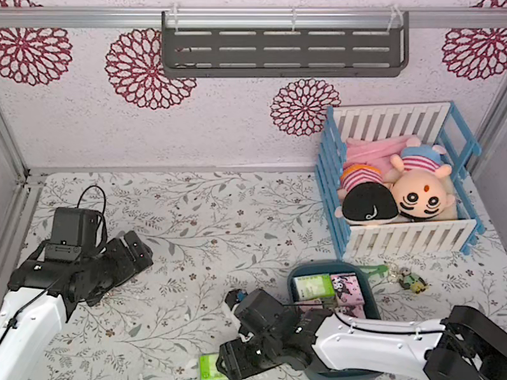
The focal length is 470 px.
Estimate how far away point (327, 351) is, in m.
0.63
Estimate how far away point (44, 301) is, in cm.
54.5
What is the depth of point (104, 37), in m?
1.00
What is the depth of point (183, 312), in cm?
98.6
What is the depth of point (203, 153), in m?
1.25
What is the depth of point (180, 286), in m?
1.02
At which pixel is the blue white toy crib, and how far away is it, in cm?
(344, 122), 109.9 cm
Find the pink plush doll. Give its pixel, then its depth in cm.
(364, 196), 103.1 cm
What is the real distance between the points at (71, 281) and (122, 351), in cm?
38.9
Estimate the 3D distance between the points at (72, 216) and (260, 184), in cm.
65.6
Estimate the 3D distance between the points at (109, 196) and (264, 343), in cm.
61.5
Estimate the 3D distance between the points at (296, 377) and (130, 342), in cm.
33.2
